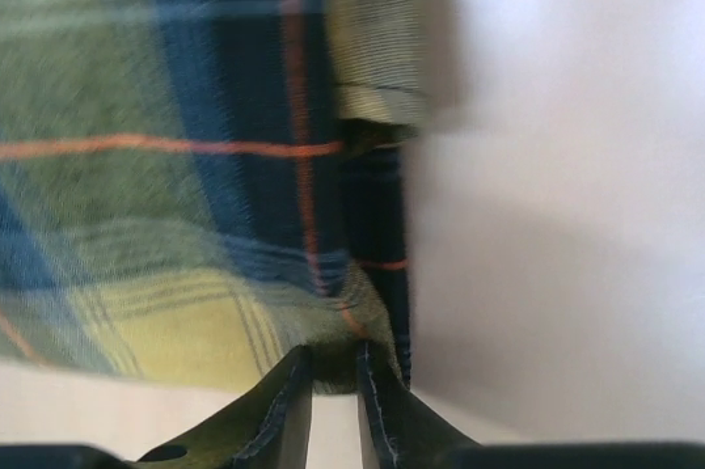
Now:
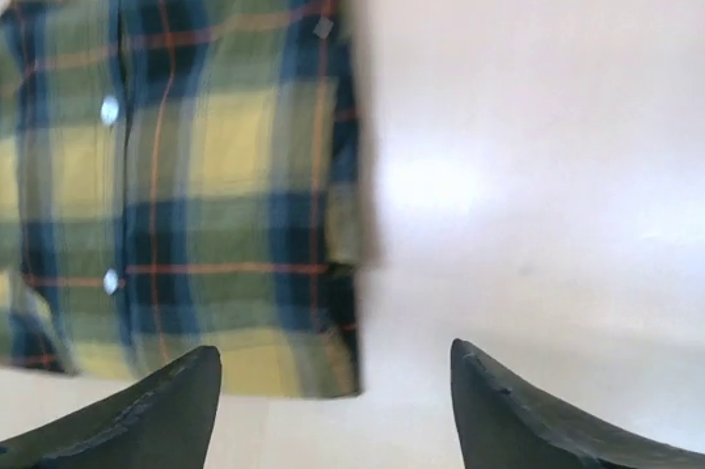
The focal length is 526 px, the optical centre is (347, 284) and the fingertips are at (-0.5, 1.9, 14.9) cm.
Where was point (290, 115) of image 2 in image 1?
out of view
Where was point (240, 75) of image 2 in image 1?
out of view
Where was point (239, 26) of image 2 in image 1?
out of view
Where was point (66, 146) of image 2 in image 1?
out of view
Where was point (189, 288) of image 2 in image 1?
[2, 196]
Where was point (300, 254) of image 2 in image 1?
[263, 118]
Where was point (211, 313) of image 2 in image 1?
[72, 249]
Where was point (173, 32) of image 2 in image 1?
out of view
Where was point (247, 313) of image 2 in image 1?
[152, 246]
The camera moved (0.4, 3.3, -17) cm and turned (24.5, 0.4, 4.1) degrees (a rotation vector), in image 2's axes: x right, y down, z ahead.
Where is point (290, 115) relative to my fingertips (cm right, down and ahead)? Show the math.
Same point in image 1: out of view, so can't triangulate
Depth ≈ 26.2 cm
Right of the camera = (x - centre x) * depth / focal length = (290 - 347) * 26.2 / 526 = -2.8 cm
Down from the camera = (y - centre y) * depth / focal length = (115 - 284) * 26.2 / 526 = -8.4 cm
Offset = (right, down, depth) - fingertips = (-2.8, -8.4, 26.2) - (-0.5, 1.9, 14.9) = (-2.3, -10.3, 11.3) cm
Between the fingers? no
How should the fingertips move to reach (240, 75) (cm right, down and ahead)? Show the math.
Same point in image 1: out of view, so can't triangulate
Depth ≈ 27.5 cm
Right of the camera = (x - centre x) * depth / focal length = (240 - 347) * 27.5 / 526 = -5.6 cm
Down from the camera = (y - centre y) * depth / focal length = (75 - 284) * 27.5 / 526 = -10.9 cm
Offset = (right, down, depth) - fingertips = (-5.6, -10.9, 27.5) - (-0.5, 1.9, 14.9) = (-5.1, -12.8, 12.6) cm
Between the fingers? no
